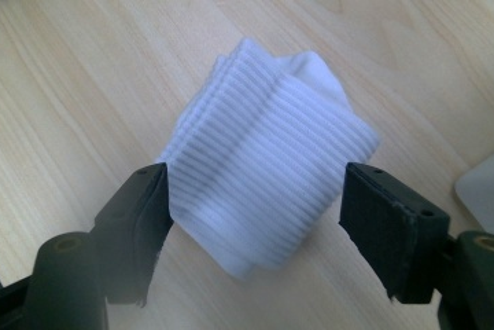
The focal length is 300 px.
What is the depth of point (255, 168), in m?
0.13
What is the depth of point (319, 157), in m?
0.12
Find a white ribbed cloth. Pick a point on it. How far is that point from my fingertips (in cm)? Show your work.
Where the fingertips would meet: at (252, 182), depth ≈ 11.2 cm
White ribbed cloth: at (271, 134), depth ≈ 12.7 cm
Ahead = object depth - fingertip depth = 12.7 - 11.2 = 1.5 cm
Right of the fingertips ≈ 0.9 cm
Down from the fingertips ≈ -2.0 cm
Total distance = √(ahead² + right² + down²) = √(1.5² + 0.9² + (-2.0)²) = 2.7 cm
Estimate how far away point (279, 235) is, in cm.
12.7
